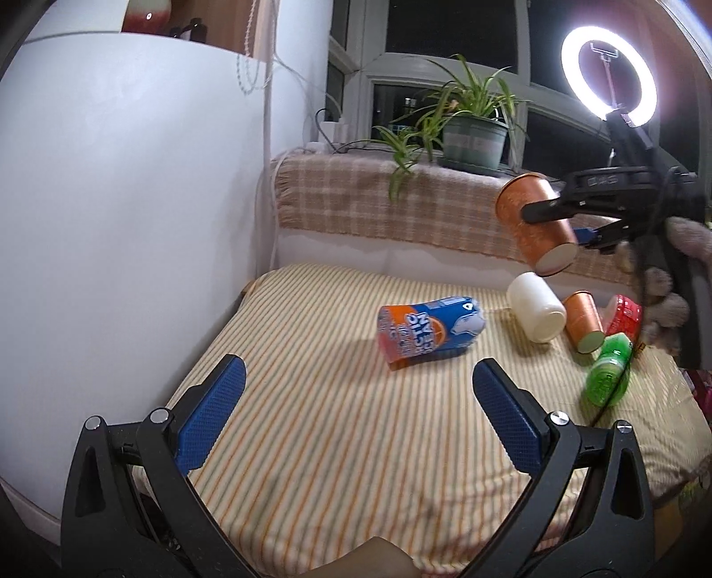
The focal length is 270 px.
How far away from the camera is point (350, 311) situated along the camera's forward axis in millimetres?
389

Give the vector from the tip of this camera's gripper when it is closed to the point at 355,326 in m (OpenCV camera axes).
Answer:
(-0.002, 0.025, 0.228)

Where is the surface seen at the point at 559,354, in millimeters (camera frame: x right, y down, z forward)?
(295, 107, 307)

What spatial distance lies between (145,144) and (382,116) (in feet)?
3.47

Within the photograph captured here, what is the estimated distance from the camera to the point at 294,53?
0.41m

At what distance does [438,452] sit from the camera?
0.20 metres

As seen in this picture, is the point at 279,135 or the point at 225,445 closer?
the point at 225,445

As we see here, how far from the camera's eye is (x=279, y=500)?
15.6cm

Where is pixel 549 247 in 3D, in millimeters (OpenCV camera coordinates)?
(170, -30, 197)

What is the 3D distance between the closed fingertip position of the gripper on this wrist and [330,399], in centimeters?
15.1

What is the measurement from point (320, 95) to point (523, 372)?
0.74 metres

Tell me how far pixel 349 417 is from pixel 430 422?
7.9 centimetres

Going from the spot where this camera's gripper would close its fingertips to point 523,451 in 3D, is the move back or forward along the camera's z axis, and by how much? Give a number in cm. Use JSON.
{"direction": "back", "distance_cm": 7.0}

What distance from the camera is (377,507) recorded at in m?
0.16

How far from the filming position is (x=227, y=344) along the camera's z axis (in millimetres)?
312

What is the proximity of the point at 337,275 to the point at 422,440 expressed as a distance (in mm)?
319

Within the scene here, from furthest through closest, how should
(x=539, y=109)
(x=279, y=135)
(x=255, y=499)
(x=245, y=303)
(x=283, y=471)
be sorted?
(x=539, y=109) → (x=279, y=135) → (x=245, y=303) → (x=283, y=471) → (x=255, y=499)

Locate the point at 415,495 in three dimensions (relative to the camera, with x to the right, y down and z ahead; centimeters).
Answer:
(4.8, 17.3, 16.7)

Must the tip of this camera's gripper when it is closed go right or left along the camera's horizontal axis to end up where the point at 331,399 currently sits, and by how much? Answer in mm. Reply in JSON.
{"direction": "left", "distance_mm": 25}

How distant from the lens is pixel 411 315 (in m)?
0.28

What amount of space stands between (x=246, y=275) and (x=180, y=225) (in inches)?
7.60

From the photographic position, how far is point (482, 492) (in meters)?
0.16

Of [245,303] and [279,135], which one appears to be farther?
[279,135]

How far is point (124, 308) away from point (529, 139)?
1370 mm

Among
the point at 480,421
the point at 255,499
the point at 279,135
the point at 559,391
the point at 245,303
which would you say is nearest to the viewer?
the point at 255,499

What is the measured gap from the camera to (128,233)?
0.21 metres
